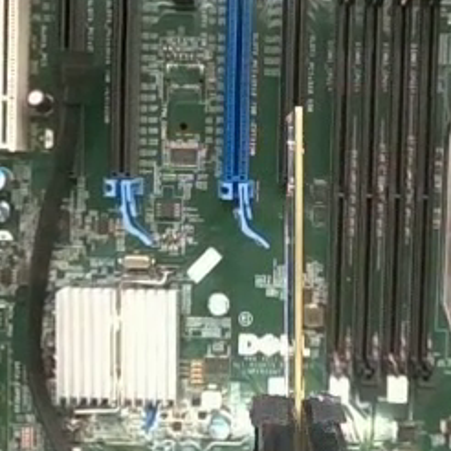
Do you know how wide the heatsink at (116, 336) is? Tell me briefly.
The heatsink at (116, 336): about 0.044 m.

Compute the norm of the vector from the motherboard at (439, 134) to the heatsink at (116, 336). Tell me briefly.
approx 0.138 m

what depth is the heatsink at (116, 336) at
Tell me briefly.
Maybe 0.262 m.

